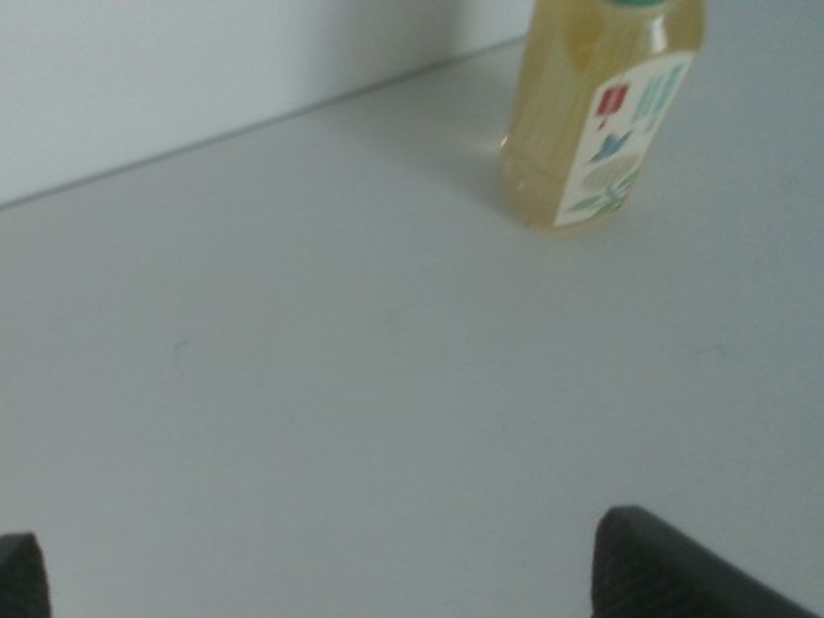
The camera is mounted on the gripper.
If the tea bottle at pixel <599, 109> gets towed away from the middle of the image, which side goes first, right or left? Answer in JSON. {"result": "right"}
Is the tea bottle at pixel <599, 109> closest to the left or right edge of the photo? Answer in JSON. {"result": "right"}
